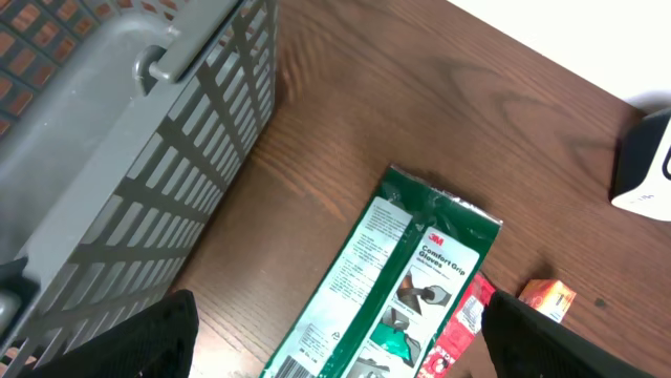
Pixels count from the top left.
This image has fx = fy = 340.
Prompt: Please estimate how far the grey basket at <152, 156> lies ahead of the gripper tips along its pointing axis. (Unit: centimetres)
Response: Around 10.6 cm

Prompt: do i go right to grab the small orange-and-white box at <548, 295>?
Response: Yes

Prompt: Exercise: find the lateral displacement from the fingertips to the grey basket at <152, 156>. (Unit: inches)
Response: Left by 4.0 in

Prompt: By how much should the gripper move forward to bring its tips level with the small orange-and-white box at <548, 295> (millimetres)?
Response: Around 199 mm

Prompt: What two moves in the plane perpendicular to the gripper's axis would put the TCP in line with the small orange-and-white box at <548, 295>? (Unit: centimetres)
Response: Right by 22.2 cm / down by 18.3 cm

